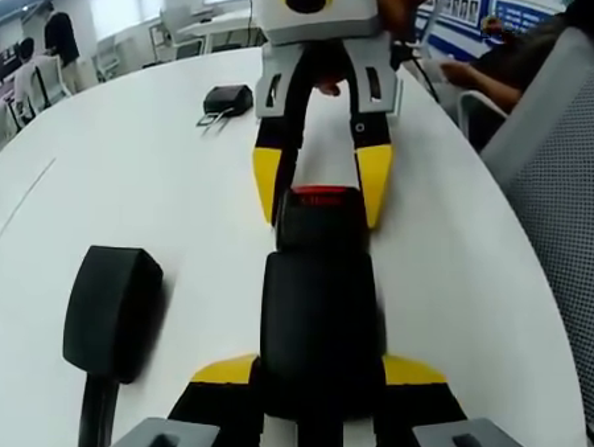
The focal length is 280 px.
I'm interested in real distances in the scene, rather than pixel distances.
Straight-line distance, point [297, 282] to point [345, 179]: 11.8 centimetres.
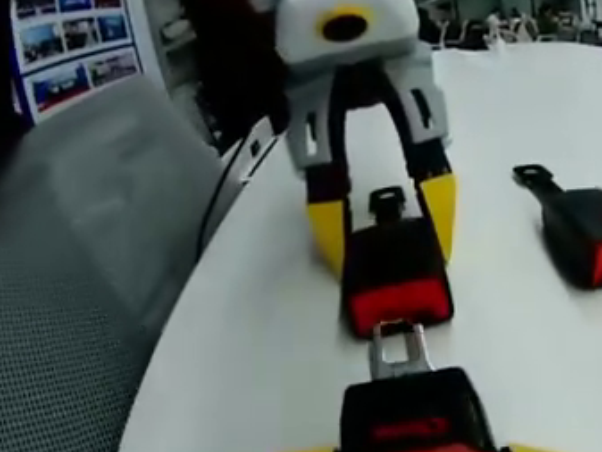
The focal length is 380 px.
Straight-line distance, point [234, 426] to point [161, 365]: 8.1 centimetres.
